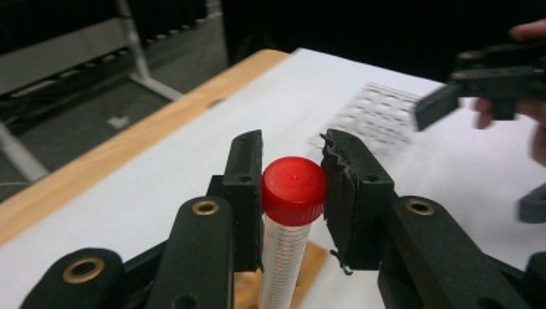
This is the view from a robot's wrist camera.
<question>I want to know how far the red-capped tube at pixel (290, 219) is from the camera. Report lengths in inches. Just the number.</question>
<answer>3.6</answer>
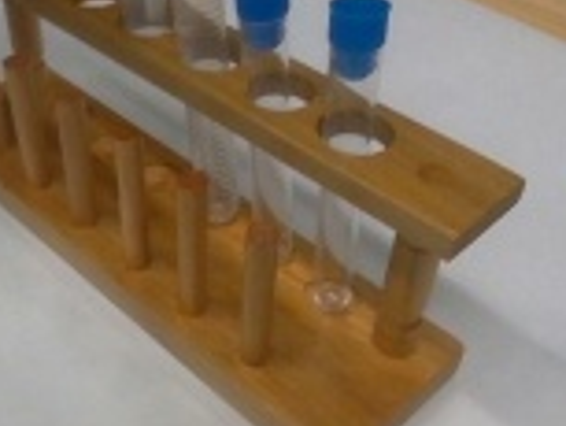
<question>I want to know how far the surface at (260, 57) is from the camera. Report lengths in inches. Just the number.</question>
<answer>9.6</answer>
